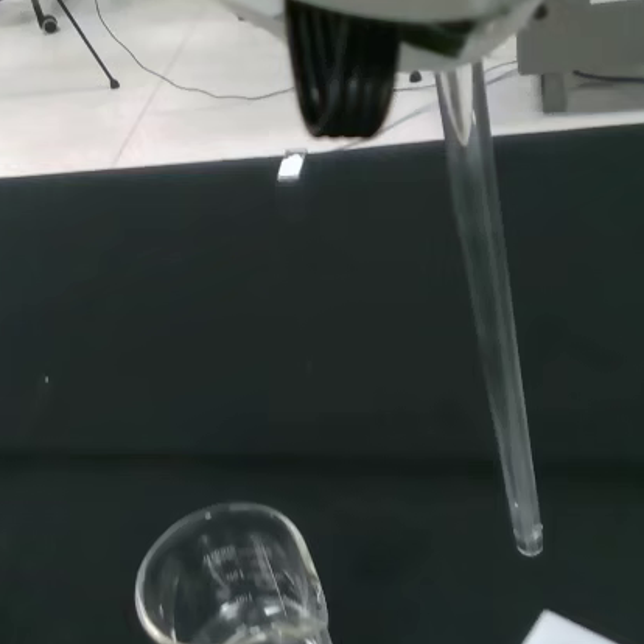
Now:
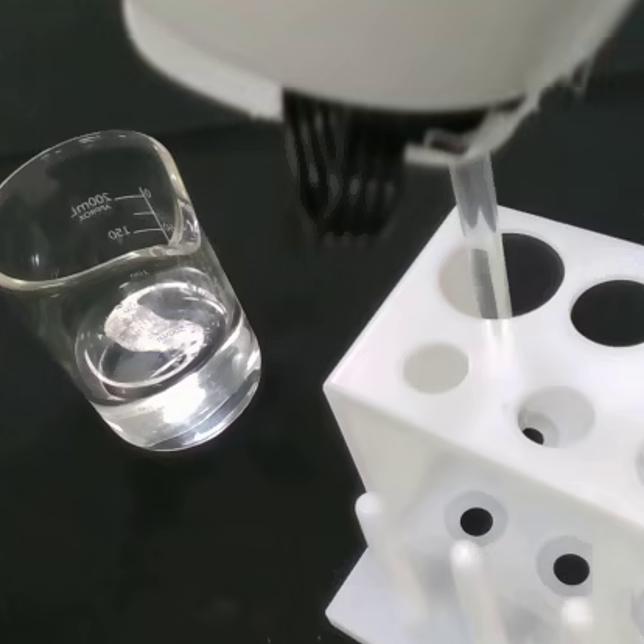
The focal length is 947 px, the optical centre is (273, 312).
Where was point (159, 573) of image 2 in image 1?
out of view
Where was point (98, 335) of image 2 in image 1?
out of view
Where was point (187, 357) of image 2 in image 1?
out of view
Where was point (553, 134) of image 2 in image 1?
[589, 498]
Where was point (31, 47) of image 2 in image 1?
[126, 345]
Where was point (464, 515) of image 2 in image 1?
out of view
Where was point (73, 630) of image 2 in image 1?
out of view
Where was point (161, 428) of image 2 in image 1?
out of view
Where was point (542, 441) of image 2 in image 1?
out of view
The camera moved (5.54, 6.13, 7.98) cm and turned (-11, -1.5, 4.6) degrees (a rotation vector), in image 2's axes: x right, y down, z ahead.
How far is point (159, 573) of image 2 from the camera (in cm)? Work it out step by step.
Match in image 1: out of view, so can't triangulate
Estimated depth ~ 31.6 cm
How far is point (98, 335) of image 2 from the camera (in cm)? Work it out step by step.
Match in image 1: out of view, so can't triangulate
Estimated depth ~ 30.3 cm
